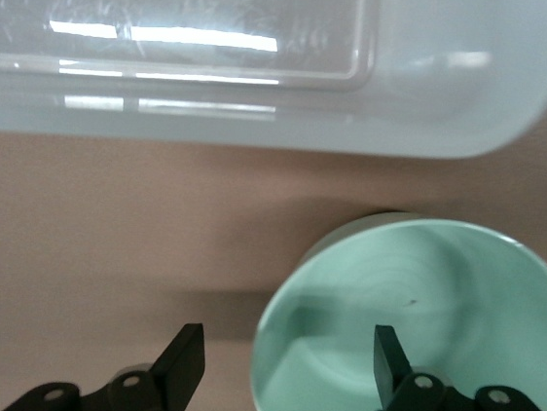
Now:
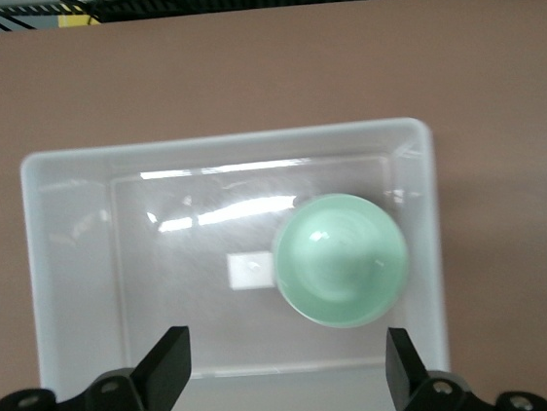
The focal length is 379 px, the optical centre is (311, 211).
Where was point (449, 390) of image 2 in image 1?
on the gripper
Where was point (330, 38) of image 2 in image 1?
out of view
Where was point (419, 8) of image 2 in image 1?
out of view
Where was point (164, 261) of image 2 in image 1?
out of view
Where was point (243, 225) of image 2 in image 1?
out of view
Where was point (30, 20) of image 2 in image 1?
out of view
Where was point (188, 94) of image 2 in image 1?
out of view
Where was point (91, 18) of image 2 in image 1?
out of view
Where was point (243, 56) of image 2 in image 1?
out of view
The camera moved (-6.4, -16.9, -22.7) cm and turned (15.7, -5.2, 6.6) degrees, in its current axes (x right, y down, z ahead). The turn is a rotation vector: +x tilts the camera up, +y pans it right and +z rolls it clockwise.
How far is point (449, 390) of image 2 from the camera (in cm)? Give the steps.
Match in image 1: it moves with the camera, so can't triangulate
Depth by eye ≈ 10.6 cm
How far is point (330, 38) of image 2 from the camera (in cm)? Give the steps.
Match in image 1: out of view, so can't triangulate
Depth by eye ≈ 38.7 cm
